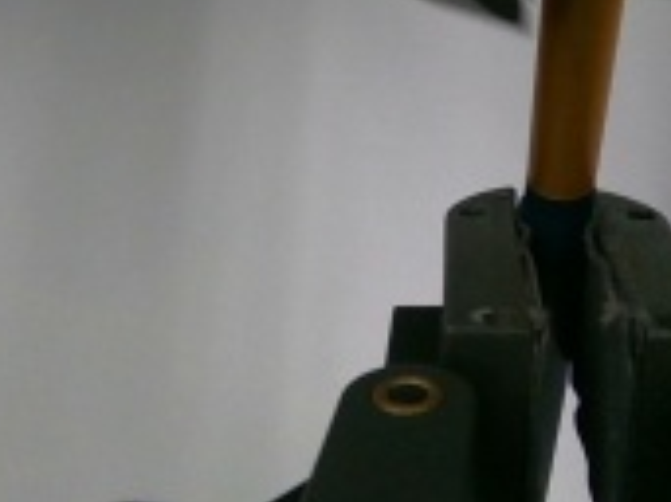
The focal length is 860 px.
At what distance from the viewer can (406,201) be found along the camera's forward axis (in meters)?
0.26

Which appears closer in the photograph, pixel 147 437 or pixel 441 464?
pixel 441 464

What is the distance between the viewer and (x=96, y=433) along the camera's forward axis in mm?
248

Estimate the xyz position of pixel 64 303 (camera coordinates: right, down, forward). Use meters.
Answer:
(-0.076, 0.015, 0.261)

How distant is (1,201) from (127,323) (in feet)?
0.19

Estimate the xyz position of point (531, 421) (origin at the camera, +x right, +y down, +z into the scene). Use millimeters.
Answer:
(19, 16, 79)

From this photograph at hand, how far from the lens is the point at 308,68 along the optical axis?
0.907 feet

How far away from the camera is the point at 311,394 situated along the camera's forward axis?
0.24 metres

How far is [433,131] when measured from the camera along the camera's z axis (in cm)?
26.4

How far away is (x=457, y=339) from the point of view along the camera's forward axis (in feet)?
0.26

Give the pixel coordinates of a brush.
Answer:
[578, 21]

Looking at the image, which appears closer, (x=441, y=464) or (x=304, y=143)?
(x=441, y=464)

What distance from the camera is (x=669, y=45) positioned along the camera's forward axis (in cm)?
26.3

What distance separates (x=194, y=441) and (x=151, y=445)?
0.038 feet

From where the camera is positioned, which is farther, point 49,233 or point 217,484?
point 49,233

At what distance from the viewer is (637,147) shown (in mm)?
253

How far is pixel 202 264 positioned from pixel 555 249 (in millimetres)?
173

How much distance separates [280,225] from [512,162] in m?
0.07
